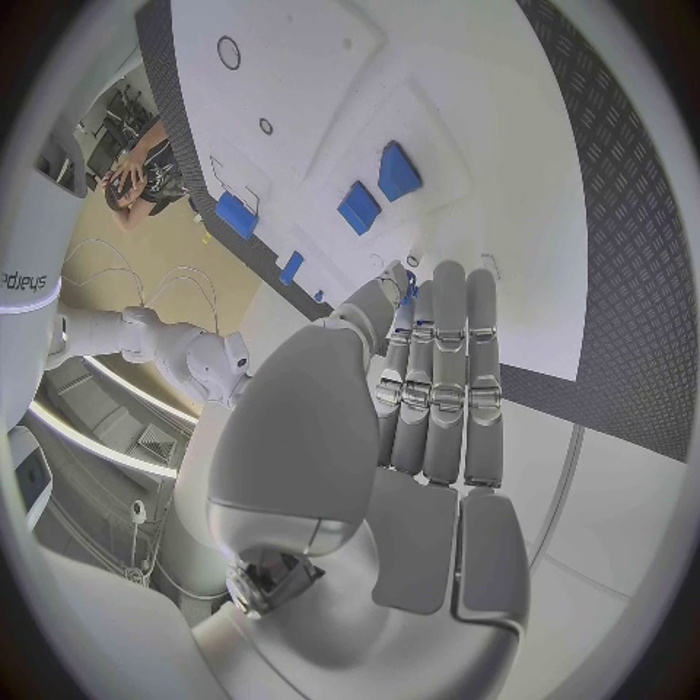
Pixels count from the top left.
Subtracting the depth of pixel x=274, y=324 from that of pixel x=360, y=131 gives -178.0 cm.
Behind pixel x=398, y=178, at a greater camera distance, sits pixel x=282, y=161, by 4.3 cm.
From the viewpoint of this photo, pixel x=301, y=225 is 20.3 cm away.
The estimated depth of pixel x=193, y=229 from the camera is 176.3 cm.
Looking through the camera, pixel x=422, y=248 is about 13.3 cm away.
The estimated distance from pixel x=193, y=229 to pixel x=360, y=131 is 277.1 cm.
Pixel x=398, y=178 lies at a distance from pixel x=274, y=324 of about 195.5 cm.
